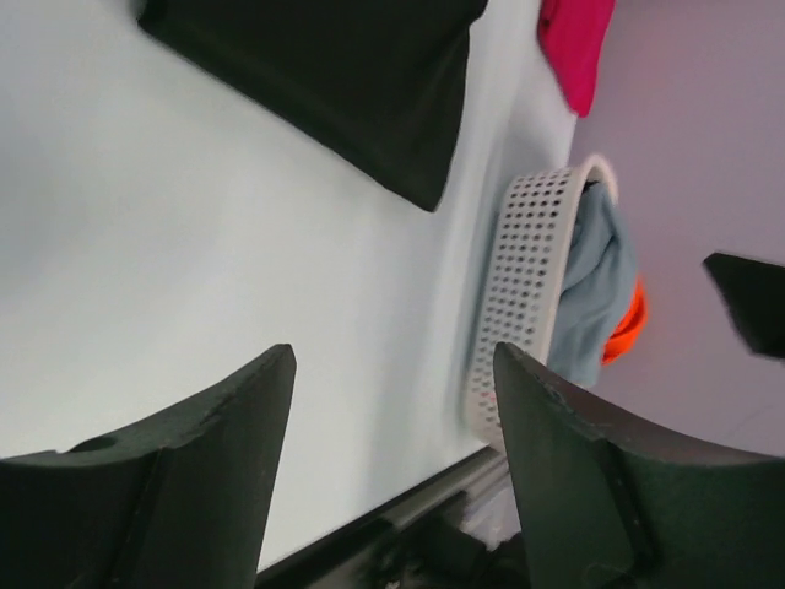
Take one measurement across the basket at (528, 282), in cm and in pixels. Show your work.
True span ≈ 28.7 cm
Opposite edges: (465, 416), (573, 167)
Apparent span = √((573 - 465)² + (416 - 167)²) = 271 px
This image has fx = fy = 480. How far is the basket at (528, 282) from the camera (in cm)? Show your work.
Distance from the camera = focal length · true span / apparent span = 480 · 28.7 / 271 = 50.8 cm
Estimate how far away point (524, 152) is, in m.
0.554
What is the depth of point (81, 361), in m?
0.189
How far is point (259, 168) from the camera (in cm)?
24.3
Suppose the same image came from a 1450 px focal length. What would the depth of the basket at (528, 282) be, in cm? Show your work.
Distance from the camera = focal length · true span / apparent span = 1450 · 28.7 / 271 = 153.6 cm
